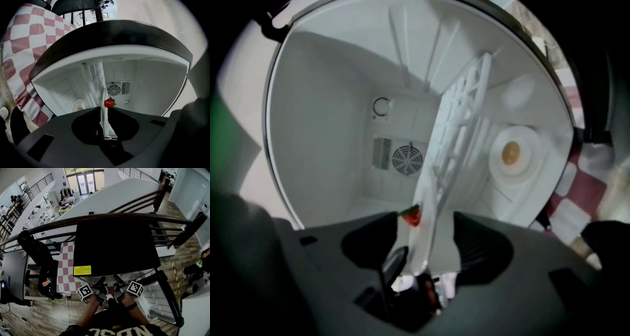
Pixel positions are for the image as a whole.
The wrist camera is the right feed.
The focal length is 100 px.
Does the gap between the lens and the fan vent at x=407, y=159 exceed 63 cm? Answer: no
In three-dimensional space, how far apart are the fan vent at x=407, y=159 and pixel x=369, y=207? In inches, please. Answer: around 8 in
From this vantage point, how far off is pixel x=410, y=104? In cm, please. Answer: around 21 cm
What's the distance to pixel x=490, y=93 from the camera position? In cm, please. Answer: around 12 cm
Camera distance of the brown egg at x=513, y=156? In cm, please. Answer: around 18 cm
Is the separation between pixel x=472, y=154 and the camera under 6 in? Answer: no
